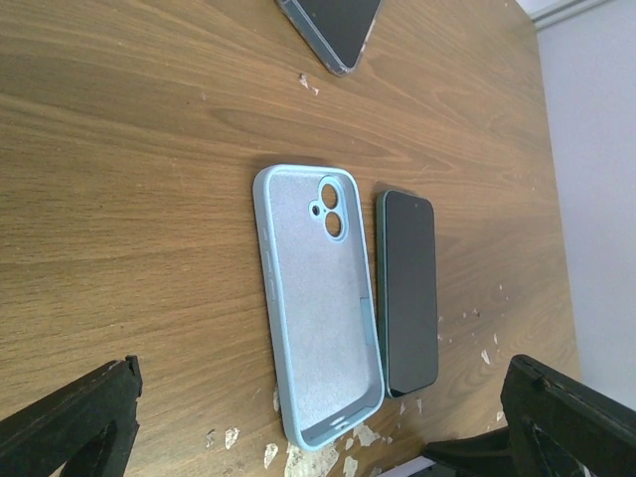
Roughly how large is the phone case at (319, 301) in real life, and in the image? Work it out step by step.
Actual size ~ 15.0 cm
Edges: (302, 166), (337, 436)
Size in the image = sqrt((337 - 302)**2 + (436 - 166)**2) = 272 px
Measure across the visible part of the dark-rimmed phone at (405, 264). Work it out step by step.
Actual size ~ 14.5 cm
Edges: (404, 192), (409, 391)
Size in the image = sqrt((409 - 404)**2 + (391 - 192)**2) = 199 px
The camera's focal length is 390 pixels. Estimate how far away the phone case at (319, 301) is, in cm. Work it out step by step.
Depth = focal length * actual size / size in the image = 390 * 15.0 / 272 = 21.5 cm
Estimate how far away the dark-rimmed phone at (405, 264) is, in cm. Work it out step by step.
Depth = focal length * actual size / size in the image = 390 * 14.5 / 199 = 28.4 cm
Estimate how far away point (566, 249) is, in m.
0.748
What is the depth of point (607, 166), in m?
0.697
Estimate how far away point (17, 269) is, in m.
0.129
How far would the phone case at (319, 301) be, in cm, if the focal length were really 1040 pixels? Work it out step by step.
Depth = focal length * actual size / size in the image = 1040 * 15.0 / 272 = 57.4 cm
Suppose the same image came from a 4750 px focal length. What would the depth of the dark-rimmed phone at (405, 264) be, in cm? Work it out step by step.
Depth = focal length * actual size / size in the image = 4750 * 14.5 / 199 = 346.1 cm
